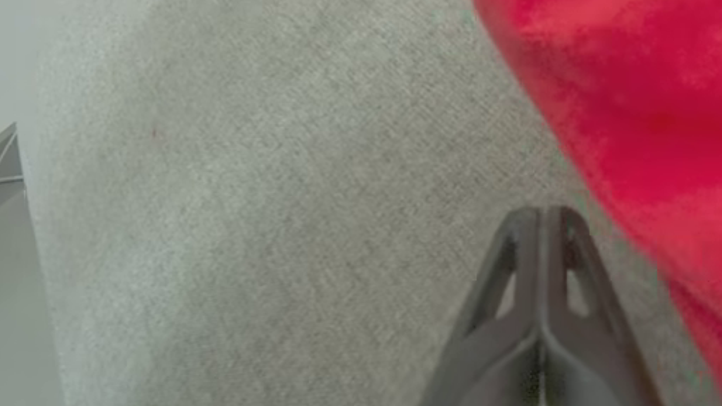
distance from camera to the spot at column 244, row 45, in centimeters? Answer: 22.9
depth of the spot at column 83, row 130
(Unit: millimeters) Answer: 278
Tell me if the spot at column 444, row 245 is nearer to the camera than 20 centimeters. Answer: yes
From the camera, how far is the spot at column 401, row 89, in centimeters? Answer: 16.5
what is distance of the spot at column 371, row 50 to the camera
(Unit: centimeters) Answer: 18.3
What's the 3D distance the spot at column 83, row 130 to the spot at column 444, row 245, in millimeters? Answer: 187
